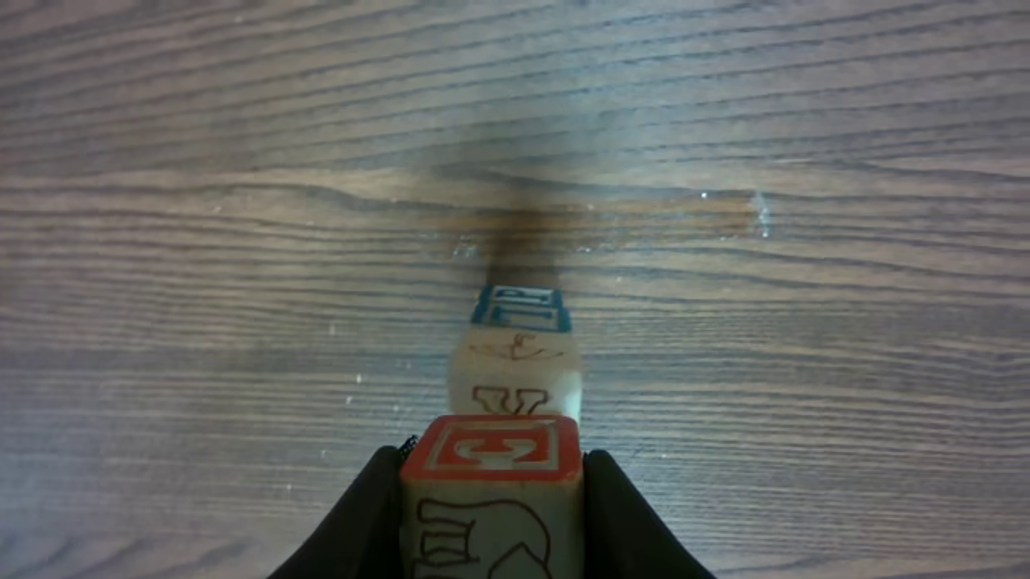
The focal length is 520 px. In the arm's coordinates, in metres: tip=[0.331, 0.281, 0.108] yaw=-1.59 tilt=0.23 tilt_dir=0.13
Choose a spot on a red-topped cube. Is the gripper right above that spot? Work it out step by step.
Red-topped cube: at (490, 447)
Spot straight below the gripper: (509, 479)
Error right in the picture: about -0.003 m
Error up in the picture: about 0.009 m
Picture right, in the arm's axes = (cos(yaw), sin(yaw)) = (cos(-1.59), sin(-1.59)) = (-0.019, -1.000)
Picture up, in the arm's axes = (-sin(yaw), cos(yaw)) = (1.000, -0.019)
Move = error right * picture right + error up * picture up = -0.003 * (-0.019, -1.000) + 0.009 * (1.000, -0.019) = (0.009, 0.003) m
New position = tip + move = (0.331, 0.281) + (0.009, 0.003) = (0.340, 0.284) m
Length of the move = sqrt(0.009^2 + 0.003^2) = 0.009 m
Lined up (within 0.02 m)? 0.009 < 0.02, so yes
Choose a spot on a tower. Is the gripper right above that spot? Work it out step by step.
Tower: at (519, 348)
Spot straight below the gripper: (509, 479)
Error right in the picture: about 0.001 m
Error up in the picture: about 0.012 m
Picture right, in the arm's axes = (cos(yaw), sin(yaw)) = (cos(-1.59), sin(-1.59)) = (-0.019, -1.000)
Picture up, in the arm's axes = (-sin(yaw), cos(yaw)) = (1.000, -0.019)
Move = error right * picture right + error up * picture up = 0.001 * (-0.019, -1.000) + 0.012 * (1.000, -0.019) = (0.012, -0.001) m
New position = tip + move = (0.331, 0.281) + (0.012, -0.001) = (0.343, 0.280) m
Length of the move = sqrt(0.012^2 + (-0.001)^2) = 0.012 m
Lined up (within 0.02 m)? 0.012 < 0.02, so yes
